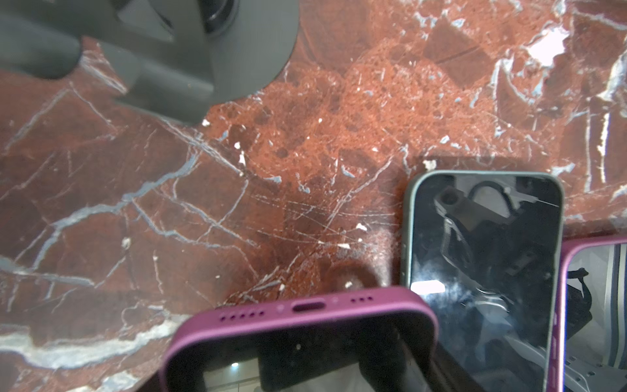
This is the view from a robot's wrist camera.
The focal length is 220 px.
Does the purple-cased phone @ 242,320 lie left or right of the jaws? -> left
